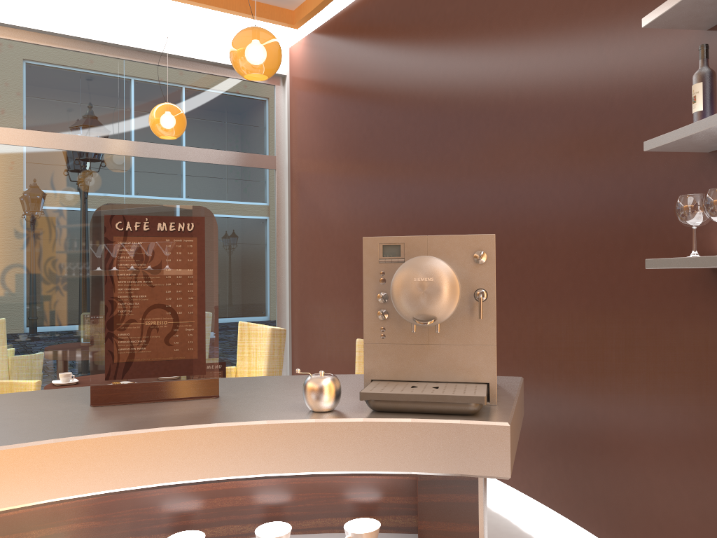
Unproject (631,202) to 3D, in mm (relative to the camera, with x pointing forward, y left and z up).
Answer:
(2711, -1194, 292)

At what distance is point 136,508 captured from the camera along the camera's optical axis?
1.22 meters

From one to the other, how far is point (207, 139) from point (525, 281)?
389 centimetres

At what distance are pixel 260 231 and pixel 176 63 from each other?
1834mm

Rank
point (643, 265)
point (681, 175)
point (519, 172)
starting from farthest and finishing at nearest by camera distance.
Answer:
point (519, 172) > point (643, 265) > point (681, 175)

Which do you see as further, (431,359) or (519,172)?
(519,172)

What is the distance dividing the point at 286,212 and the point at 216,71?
1.58 meters

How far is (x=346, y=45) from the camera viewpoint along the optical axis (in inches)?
221

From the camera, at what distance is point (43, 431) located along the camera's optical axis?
1051 mm

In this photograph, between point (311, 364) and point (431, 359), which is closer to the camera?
point (431, 359)

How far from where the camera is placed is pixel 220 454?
43.3 inches

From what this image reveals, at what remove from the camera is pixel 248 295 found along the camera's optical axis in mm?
6438

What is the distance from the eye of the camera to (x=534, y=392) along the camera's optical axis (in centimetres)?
346

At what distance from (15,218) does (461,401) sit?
5257 mm

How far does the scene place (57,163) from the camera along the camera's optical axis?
18.0 feet

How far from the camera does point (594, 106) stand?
117 inches

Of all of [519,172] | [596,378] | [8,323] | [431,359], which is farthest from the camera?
[8,323]

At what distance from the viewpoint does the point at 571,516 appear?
3161mm

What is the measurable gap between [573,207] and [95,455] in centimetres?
267

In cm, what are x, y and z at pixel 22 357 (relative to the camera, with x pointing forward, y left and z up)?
(532, 287, -76)

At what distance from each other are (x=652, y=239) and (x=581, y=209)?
0.53 meters

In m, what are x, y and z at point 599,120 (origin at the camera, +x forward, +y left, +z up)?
(2.93, -1.14, 0.70)

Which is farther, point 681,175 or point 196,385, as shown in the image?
point 681,175
